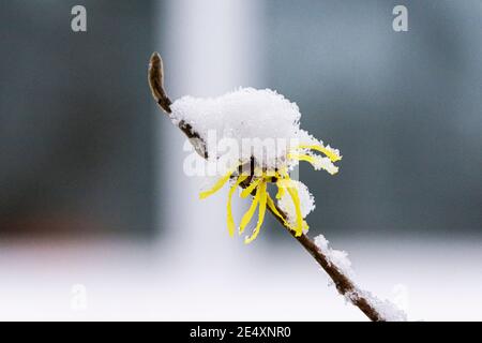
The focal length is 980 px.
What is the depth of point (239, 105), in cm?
17.2
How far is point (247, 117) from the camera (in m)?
0.170
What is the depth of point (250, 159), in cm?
17.4
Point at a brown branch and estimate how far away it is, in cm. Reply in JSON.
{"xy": [303, 239], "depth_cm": 17.5}
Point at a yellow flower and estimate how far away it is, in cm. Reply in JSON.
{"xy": [282, 189], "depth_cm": 17.7}
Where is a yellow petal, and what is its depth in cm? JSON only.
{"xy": [260, 211], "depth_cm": 17.3}
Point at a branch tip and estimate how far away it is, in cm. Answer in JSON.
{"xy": [159, 83], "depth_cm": 16.2}
